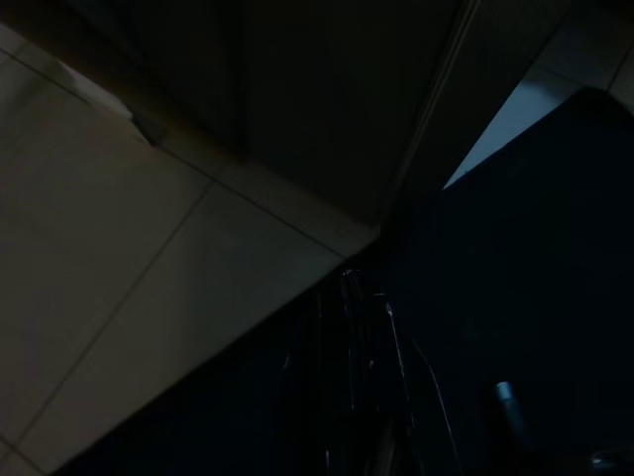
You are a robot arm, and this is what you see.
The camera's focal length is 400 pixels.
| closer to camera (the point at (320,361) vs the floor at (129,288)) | The point at (320,361) |
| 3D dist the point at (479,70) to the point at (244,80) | 31 centimetres |
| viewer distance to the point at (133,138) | 85 centimetres |
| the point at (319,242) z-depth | 77 centimetres |
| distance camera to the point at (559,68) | 84 centimetres |
